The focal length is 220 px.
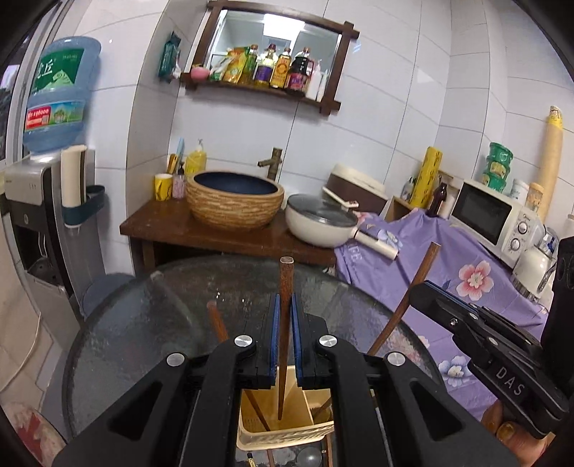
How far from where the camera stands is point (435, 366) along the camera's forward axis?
1.263 feet

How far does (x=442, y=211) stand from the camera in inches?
35.59

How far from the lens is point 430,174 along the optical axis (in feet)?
3.183

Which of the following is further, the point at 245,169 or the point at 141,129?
the point at 245,169

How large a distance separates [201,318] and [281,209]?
0.754m

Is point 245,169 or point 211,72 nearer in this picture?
point 211,72

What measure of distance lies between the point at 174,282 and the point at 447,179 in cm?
129.2

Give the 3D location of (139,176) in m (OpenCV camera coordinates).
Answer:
(-0.577, -0.257, 0.698)

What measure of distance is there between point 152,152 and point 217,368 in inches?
38.46

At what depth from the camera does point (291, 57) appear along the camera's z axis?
74.3cm

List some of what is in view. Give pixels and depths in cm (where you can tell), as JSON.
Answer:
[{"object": "microwave", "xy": [492, 215]}, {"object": "round glass table", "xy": [143, 323]}, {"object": "woven basin", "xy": [235, 200], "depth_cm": 67.2}, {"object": "wooden counter", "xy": [201, 230], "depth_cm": 71.9}, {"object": "white pan", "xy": [319, 223], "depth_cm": 73.3}, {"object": "brown wooden chopstick", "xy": [286, 283], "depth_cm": 11.8}]

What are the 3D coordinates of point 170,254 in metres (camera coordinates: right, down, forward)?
(-0.468, 0.052, 0.804)

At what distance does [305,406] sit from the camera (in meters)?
0.186

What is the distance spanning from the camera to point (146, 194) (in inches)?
31.33

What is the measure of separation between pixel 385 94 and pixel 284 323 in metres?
1.282

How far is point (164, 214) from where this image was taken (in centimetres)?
75.3

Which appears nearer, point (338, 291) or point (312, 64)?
point (338, 291)

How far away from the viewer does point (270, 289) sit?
547 mm
